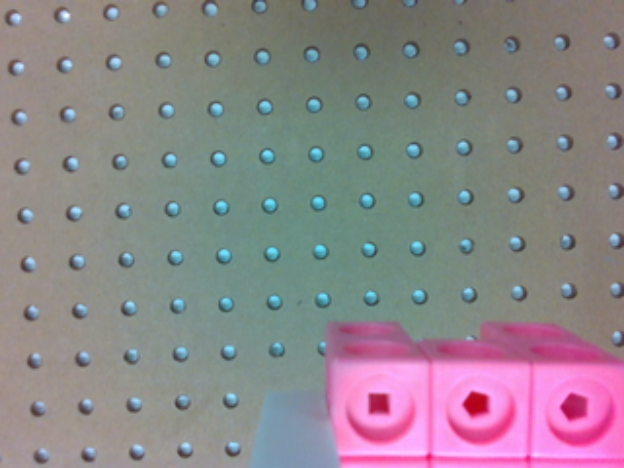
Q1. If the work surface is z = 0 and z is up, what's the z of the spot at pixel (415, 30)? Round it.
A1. It's 0 cm up.

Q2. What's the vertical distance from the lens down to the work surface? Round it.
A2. It's 31 cm up.

